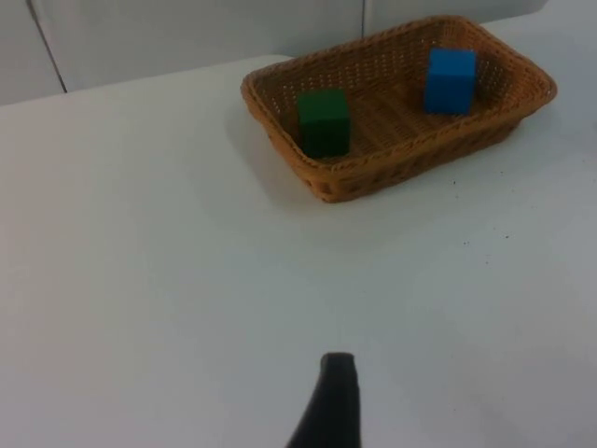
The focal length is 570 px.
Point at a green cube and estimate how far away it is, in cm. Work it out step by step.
Pixel: (324, 122)
Edge pixels: (320, 90), (328, 156)
Apparent size = √((328 − 320)² + (156 − 90)²) = 66 px
Real size ≈ 6.9 cm
Depth = focal length × real size ÷ apparent size = 570 × 6.9 ÷ 66 = 59.6 cm
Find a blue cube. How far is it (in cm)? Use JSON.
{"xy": [450, 81], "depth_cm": 61.4}
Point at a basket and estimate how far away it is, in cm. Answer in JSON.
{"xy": [410, 159], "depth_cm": 55.1}
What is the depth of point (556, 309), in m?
0.481
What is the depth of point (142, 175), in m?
0.615
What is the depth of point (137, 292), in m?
0.508
